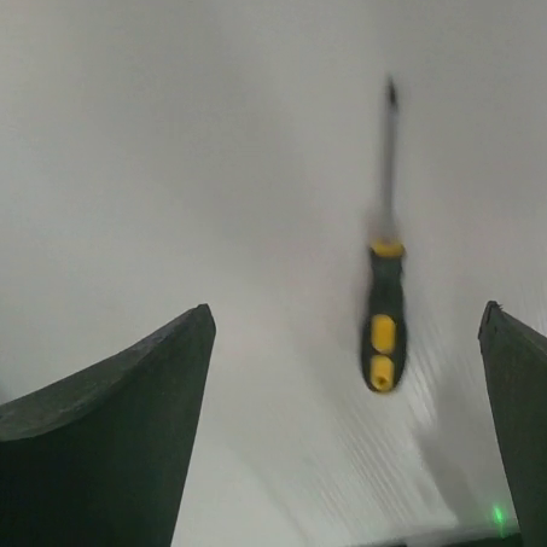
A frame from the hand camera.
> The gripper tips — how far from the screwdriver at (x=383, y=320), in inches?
4.4 inches
